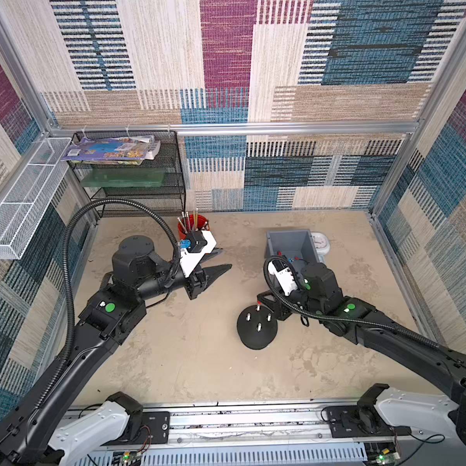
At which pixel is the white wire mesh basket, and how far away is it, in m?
(2, 237), 0.705 m
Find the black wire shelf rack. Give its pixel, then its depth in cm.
(148, 186), 95.7 cm
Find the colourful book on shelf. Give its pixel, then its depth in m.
(133, 150), 0.831 m
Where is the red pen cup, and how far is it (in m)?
(192, 223), 1.022 m
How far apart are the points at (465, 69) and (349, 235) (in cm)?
59.0
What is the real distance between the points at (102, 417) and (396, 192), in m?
1.181
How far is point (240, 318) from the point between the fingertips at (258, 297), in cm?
10.8
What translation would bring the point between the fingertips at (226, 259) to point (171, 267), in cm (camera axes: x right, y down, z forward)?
-10.4, 1.2, -6.9
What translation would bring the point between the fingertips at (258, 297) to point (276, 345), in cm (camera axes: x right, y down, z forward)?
6.5, 16.0, 8.5
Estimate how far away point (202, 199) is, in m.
1.221
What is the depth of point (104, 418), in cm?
58.8
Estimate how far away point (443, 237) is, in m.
0.899
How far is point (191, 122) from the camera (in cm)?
95.8
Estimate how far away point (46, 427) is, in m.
0.397
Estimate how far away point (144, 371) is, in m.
0.842
